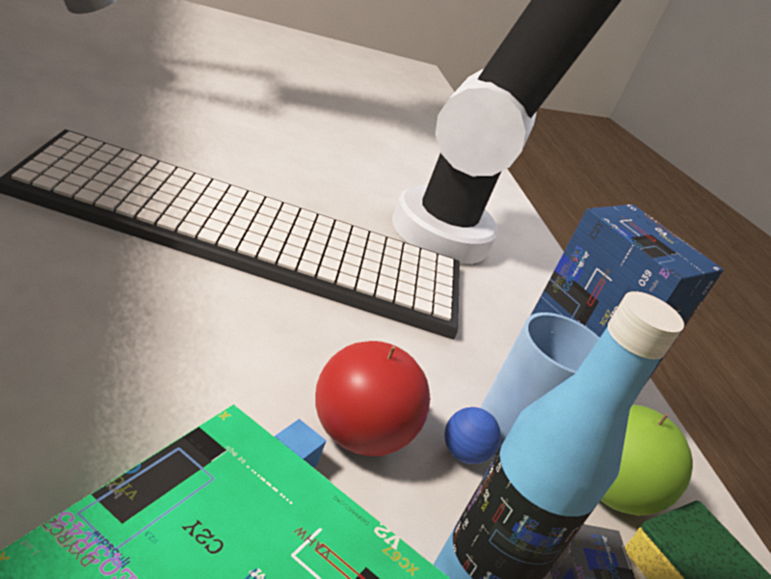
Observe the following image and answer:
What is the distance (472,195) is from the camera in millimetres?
782

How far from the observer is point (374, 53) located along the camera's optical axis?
4.430ft

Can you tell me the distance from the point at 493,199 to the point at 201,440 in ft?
2.143

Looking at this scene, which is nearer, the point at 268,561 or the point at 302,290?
the point at 268,561

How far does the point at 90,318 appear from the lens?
56.0cm

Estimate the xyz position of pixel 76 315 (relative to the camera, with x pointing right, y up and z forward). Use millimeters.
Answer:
(-236, -20, 559)

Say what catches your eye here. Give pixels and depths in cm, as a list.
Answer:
- bottle (560, 454): 37.1 cm
- keyboard (240, 230): 69.5 cm

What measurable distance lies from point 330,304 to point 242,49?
0.637 meters

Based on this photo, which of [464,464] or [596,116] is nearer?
[464,464]

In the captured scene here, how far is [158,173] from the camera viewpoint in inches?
28.82

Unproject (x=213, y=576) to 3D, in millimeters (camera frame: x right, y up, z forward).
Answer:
(-83, -138, 352)

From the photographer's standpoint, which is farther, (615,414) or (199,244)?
(199,244)

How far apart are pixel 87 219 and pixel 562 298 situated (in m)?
0.429

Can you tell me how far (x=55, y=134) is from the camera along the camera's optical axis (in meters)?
0.764

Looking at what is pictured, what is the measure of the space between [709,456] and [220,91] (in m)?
1.608

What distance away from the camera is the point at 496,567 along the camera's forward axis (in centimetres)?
41.5

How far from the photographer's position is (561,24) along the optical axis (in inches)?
26.52

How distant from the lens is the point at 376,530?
40.4cm
